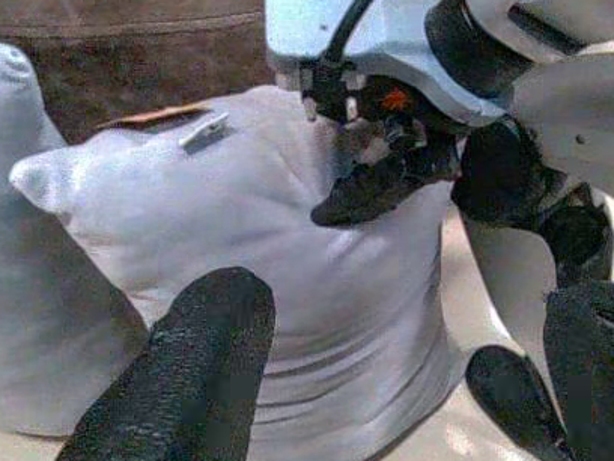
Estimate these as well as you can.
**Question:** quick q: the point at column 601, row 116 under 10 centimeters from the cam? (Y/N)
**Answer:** N

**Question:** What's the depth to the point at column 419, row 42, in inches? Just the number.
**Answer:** 10.2

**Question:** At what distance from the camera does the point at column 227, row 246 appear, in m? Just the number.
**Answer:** 0.345

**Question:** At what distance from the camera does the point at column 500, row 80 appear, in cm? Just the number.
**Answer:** 25.7

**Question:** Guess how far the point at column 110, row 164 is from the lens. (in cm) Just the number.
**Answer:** 32.1

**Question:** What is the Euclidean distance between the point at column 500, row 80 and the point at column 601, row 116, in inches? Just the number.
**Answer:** 3.2

